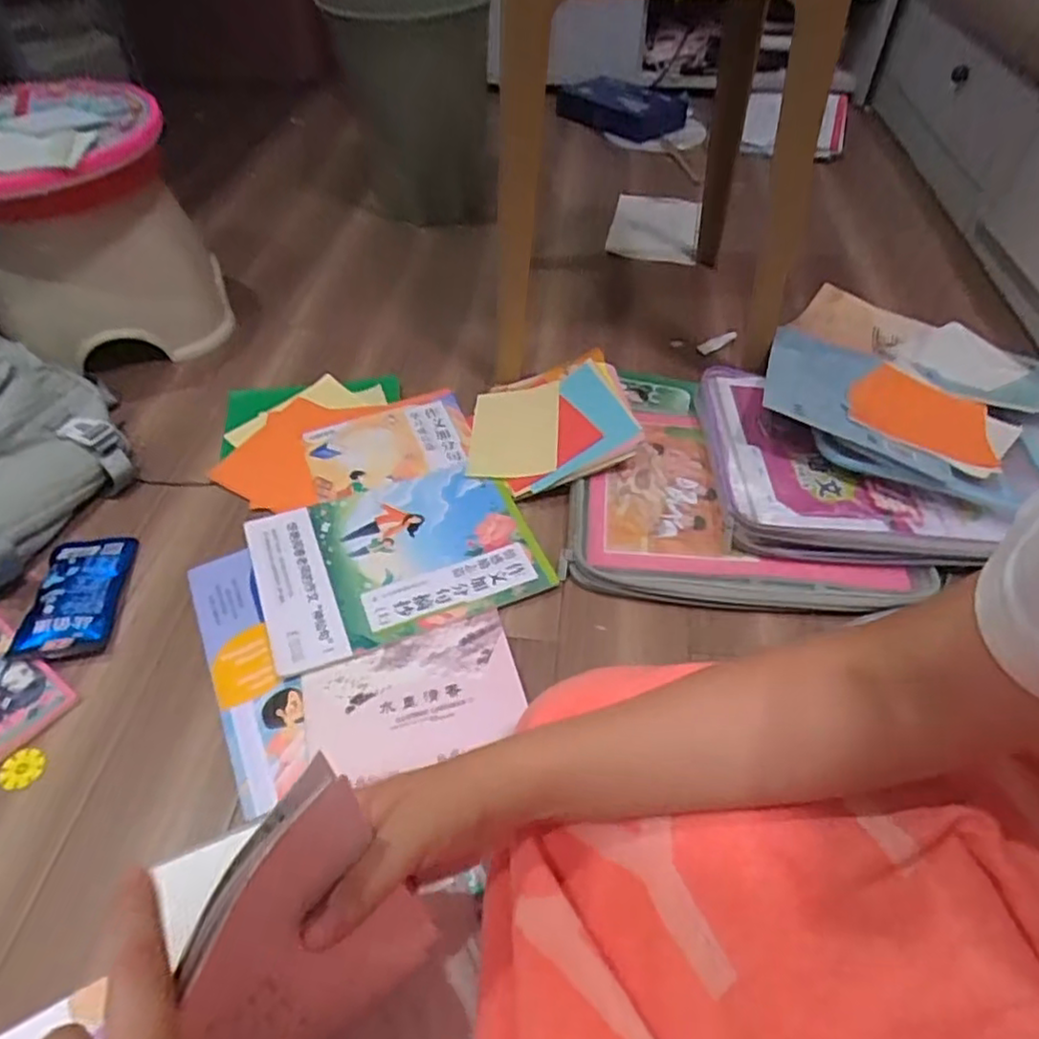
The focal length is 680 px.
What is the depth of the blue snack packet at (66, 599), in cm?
62.9
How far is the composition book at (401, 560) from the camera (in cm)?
65.4
